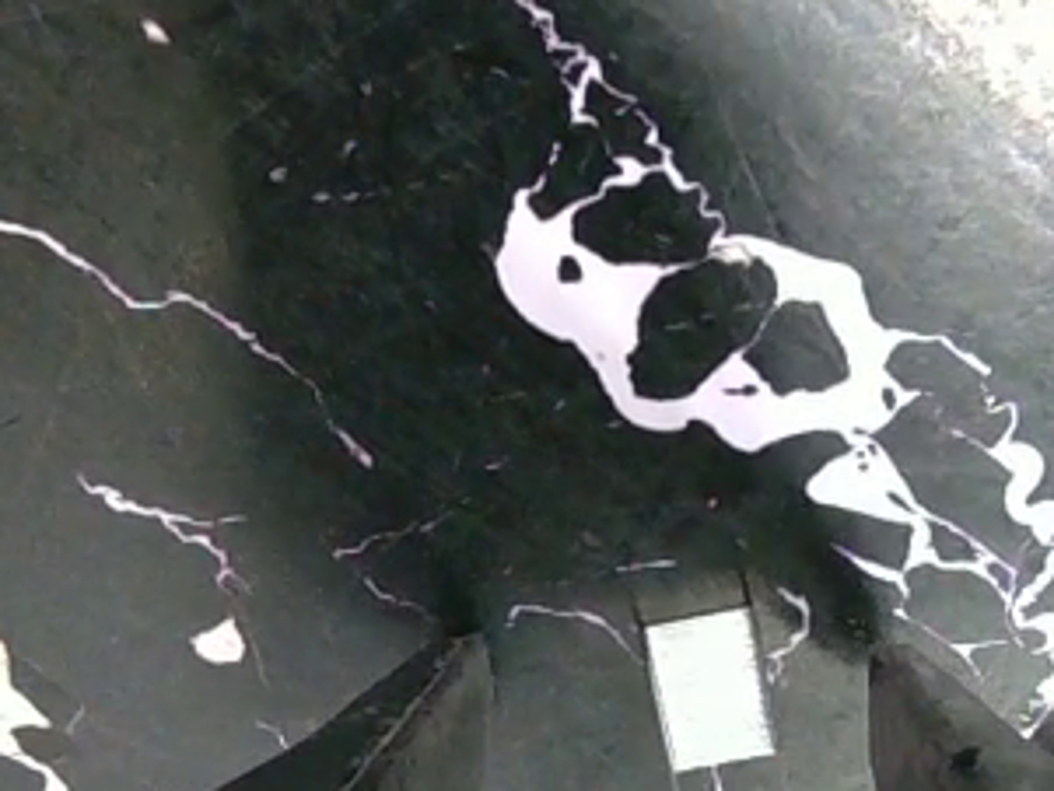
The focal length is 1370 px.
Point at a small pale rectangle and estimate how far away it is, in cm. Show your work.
Location: (705, 670)
Endpoints: (655, 701), (761, 680)
Size in pixels = √((761 − 655)² + (701 − 680)²) = 108 px
Real size ≈ 1.2 cm
Distance = focal length × real size ÷ size in pixels = 1370 × 1.2 ÷ 108 = 15.2 cm
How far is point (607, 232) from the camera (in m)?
0.130
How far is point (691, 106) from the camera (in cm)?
12.5
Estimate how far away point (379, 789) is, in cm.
9.9
